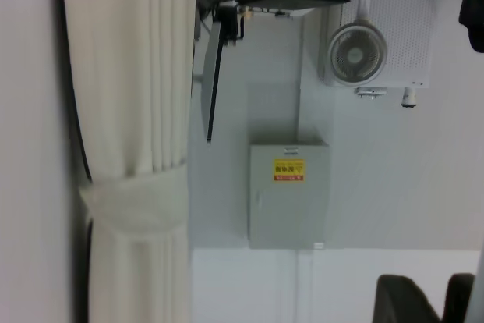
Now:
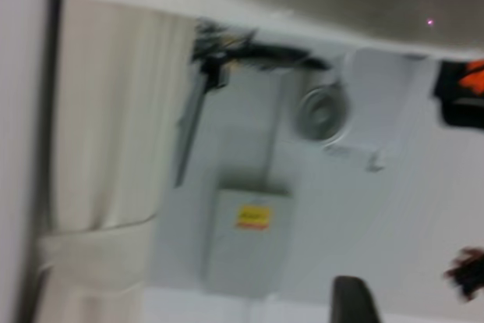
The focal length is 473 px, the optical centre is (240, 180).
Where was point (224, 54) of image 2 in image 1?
[235, 2]
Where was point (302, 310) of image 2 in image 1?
[348, 257]
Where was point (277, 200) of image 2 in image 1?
[311, 150]
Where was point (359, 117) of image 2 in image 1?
[387, 53]
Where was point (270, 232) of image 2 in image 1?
[307, 183]
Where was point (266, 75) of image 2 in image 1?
[282, 22]
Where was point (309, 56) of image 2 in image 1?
out of view
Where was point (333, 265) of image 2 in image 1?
[374, 209]
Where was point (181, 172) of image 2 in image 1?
[210, 128]
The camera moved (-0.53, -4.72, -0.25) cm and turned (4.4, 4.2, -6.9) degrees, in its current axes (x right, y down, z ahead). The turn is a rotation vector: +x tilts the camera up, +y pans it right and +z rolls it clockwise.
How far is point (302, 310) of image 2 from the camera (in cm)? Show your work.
Same point in image 1: (348, 257)
Lens distortion: small
Corrected for the turn = (348, 257) rotated by (-4.4, -4.2, 6.9) degrees = (301, 304)
Shift in y = 304 − 310 = -6 px, too small to triangulate
Estimated depth ≈ 345.9 cm
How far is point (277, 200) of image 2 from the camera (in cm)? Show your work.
Same point in image 1: (311, 150)
Lens distortion: small
Corrected for the turn = (311, 150) rotated by (-4.4, -4.2, 6.9) degrees = (277, 193)
Shift in y = 193 − 200 = -7 px, too small to triangulate
Estimated depth ≈ 325.9 cm
